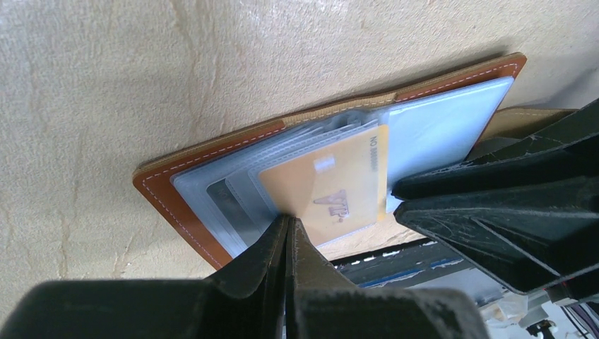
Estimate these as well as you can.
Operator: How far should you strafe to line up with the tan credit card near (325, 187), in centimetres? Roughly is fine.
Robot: 2 centimetres to the right.
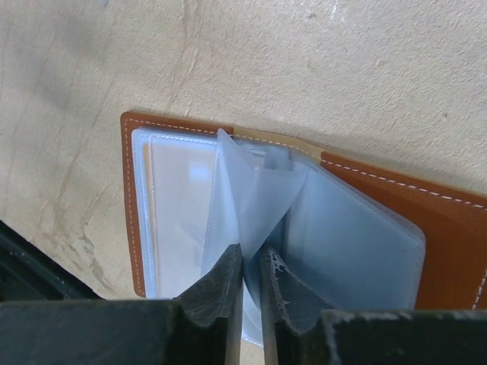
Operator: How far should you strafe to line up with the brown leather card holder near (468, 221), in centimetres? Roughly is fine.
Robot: 7 centimetres to the right.
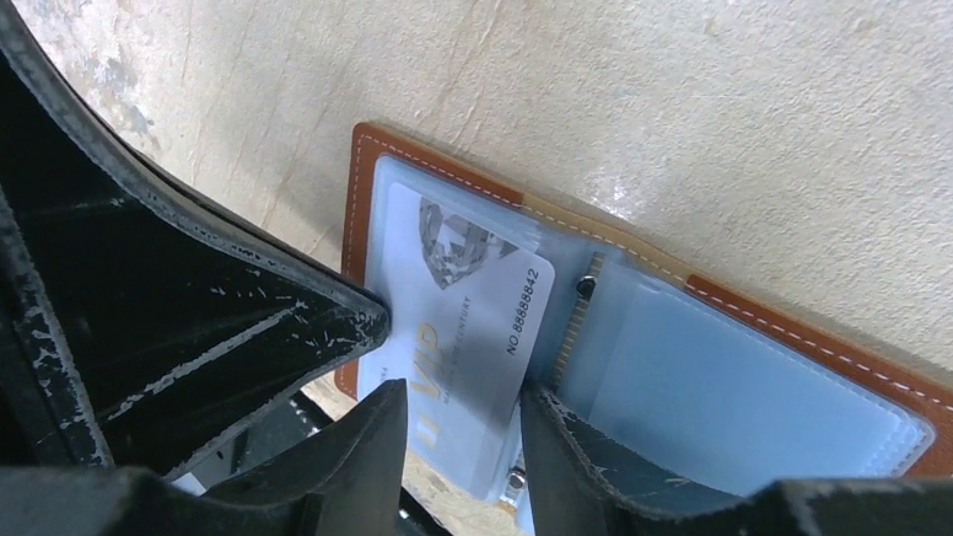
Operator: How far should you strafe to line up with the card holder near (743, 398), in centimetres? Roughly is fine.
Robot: 6 centimetres to the right.
